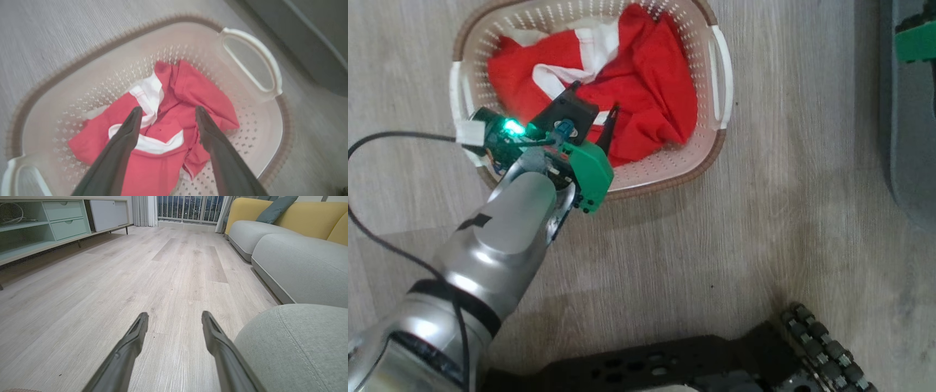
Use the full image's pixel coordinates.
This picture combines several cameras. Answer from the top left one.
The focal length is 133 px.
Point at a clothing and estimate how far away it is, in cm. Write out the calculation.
Location: (201, 92)
Edges: (119, 98), (201, 170)
Span in the image = sqrt((201 - 119)^2 + (170 - 98)^2) = 109 px
Actual span: about 18.9 cm
Depth = focal length * actual span / span in the image = 133 * 18.9 / 109 = 23.1 cm
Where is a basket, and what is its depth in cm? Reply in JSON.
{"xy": [81, 63], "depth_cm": 15.7}
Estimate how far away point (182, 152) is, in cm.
21.4
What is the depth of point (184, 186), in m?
0.220
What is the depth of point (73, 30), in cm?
34.8
